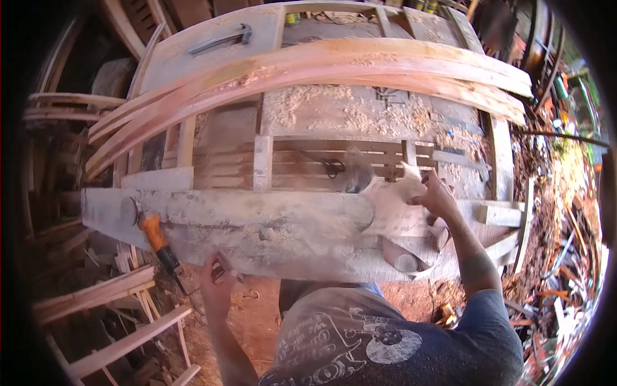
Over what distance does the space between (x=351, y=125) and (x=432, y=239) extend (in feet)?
1.252

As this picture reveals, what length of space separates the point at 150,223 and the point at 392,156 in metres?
0.960

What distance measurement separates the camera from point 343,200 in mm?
466

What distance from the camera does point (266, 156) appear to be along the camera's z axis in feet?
1.723

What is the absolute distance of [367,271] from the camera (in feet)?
1.539

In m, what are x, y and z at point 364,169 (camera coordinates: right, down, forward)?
(0.204, -0.119, 0.783)

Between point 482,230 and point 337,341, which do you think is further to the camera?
point 482,230

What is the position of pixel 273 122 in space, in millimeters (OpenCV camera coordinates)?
(-111, -210, 507)

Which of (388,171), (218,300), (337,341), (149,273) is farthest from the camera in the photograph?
(149,273)

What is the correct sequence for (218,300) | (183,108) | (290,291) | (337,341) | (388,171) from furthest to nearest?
(388,171)
(290,291)
(183,108)
(218,300)
(337,341)

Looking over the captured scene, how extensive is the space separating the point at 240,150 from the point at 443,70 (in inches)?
34.46

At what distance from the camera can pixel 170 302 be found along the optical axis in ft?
4.206

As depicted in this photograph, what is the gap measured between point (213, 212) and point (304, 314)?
34.1 centimetres

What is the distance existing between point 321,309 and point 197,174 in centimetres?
84.9

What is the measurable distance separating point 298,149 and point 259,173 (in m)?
0.322

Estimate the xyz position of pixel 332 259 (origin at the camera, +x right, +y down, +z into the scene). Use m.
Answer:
(0.045, 0.147, 0.469)

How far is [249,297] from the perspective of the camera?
1329 millimetres

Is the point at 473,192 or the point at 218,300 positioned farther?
the point at 473,192

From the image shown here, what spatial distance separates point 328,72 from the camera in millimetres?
406

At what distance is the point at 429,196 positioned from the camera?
388 mm

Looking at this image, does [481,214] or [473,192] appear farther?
[473,192]

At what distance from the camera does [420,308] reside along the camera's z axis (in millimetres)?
1274

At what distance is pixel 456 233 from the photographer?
0.330 metres
